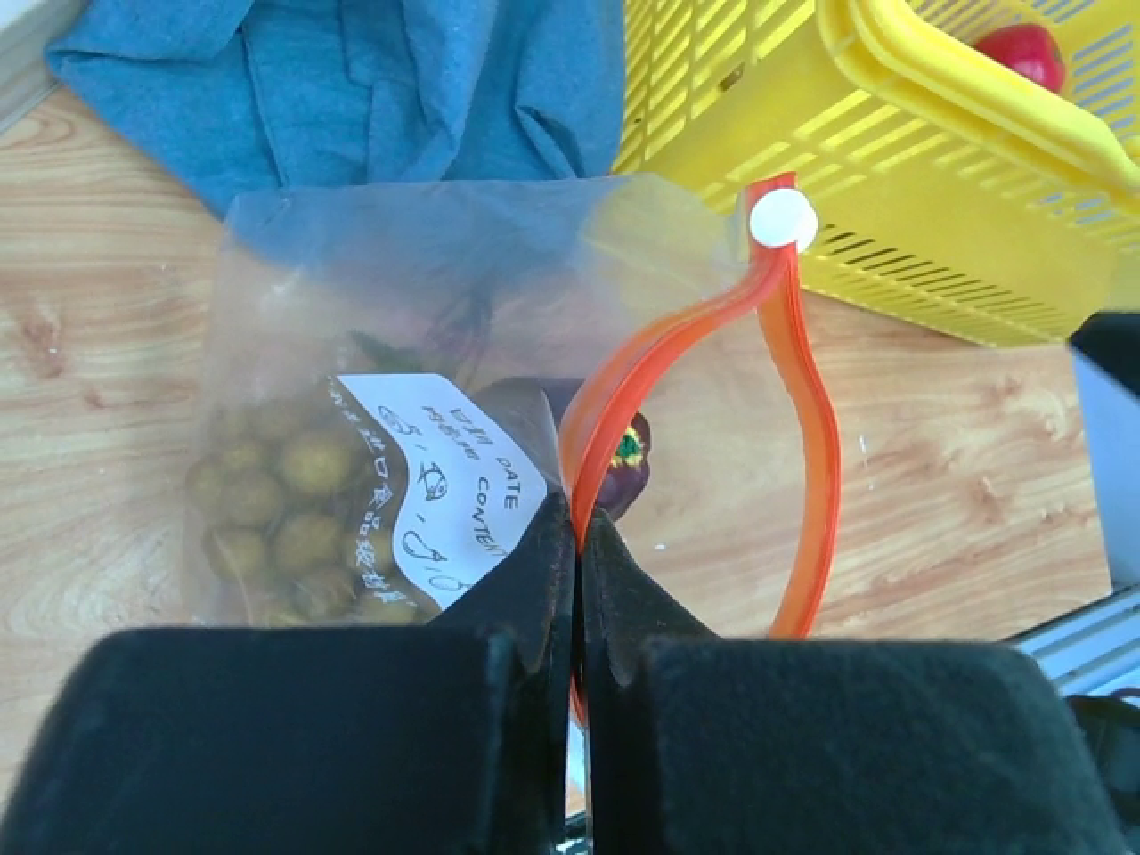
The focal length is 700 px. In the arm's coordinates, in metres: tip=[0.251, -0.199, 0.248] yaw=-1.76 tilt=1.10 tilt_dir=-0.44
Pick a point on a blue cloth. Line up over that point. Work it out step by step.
Blue cloth: pixel (243, 93)
Going straight down, the gripper lands at: (379, 536)
Error right in the picture: about -0.084 m
Error up in the picture: about 0.202 m
Picture right, in the arm's axes = (cos(yaw), sin(yaw)) = (cos(-1.76), sin(-1.76)) = (-0.188, -0.982)
Picture up, in the arm's axes = (-sin(yaw), cos(yaw)) = (0.982, -0.188)
Move = error right * picture right + error up * picture up = -0.084 * (-0.188, -0.982) + 0.202 * (0.982, -0.188) = (0.214, 0.045) m
Target = tip + move = (0.251, -0.199) + (0.214, 0.045) = (0.465, -0.154) m
Length of the move = sqrt(0.214^2 + 0.045^2) = 0.219 m
Lined up to begin with (within 0.02 m)? 0.219 >= 0.02, so no
